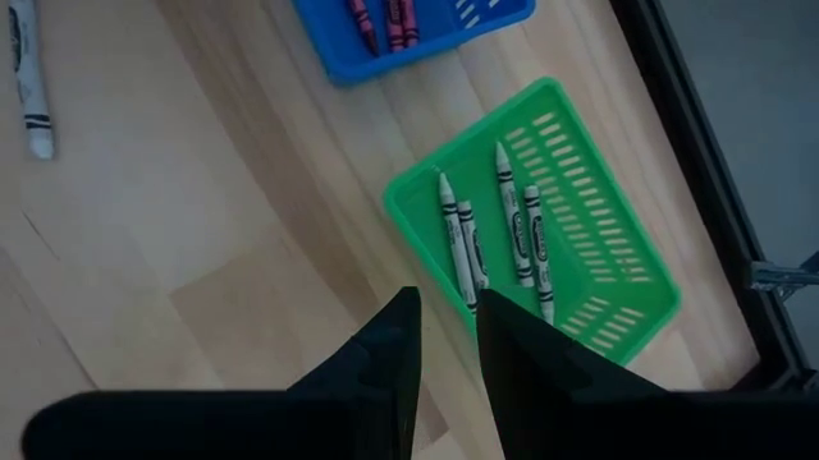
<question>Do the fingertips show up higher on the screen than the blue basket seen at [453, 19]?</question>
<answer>No.</answer>
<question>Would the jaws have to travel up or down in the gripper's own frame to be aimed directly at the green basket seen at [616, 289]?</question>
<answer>Down.</answer>
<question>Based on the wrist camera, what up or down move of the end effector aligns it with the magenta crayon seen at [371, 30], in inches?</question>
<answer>Up 3.2 inches.</answer>
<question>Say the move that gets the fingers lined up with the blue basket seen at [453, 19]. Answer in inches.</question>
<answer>Right 0.6 inches, up 3.5 inches.</answer>
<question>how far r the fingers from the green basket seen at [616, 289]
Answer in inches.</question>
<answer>~7.7 inches.</answer>
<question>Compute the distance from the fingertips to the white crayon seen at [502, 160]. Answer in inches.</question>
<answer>~6.5 inches.</answer>
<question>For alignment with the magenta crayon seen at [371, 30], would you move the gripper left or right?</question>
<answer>Left.</answer>
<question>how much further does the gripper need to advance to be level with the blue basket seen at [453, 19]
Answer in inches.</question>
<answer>~7.4 inches.</answer>
